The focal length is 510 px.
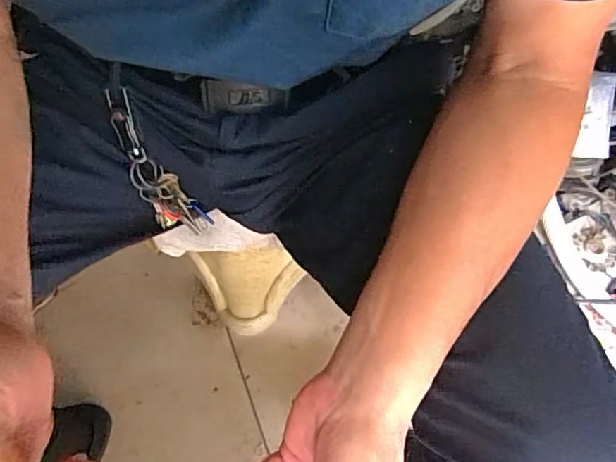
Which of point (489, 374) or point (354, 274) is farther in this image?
point (354, 274)

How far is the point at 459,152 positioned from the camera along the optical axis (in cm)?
33.0

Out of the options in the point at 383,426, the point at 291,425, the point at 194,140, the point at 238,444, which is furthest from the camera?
the point at 238,444

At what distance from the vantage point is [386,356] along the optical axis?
0.293 metres

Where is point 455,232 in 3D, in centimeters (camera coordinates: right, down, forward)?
(8.9, 0.1, 31.1)

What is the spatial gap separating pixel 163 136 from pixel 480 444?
0.331 meters

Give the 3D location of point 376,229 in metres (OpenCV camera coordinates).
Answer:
(0.060, -0.002, 0.452)

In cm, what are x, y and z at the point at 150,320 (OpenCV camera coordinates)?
(-25.4, 14.5, 82.9)

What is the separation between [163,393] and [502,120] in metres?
0.649

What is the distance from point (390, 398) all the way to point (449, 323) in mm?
57

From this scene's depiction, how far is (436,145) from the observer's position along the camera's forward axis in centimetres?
34.5

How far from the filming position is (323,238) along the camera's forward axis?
0.456 meters

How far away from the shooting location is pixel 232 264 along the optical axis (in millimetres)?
684

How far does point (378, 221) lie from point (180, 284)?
499mm

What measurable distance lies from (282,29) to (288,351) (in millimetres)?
611

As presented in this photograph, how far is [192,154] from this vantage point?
1.385 ft

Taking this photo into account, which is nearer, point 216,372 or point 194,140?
point 194,140

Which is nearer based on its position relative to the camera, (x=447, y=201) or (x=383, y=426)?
(x=383, y=426)

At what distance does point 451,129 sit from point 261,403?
57.2 centimetres

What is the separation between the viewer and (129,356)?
800 mm

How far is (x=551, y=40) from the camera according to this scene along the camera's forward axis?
30.8 cm

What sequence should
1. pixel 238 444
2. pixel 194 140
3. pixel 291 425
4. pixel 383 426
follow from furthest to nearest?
pixel 238 444, pixel 194 140, pixel 291 425, pixel 383 426

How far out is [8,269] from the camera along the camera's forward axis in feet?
0.959
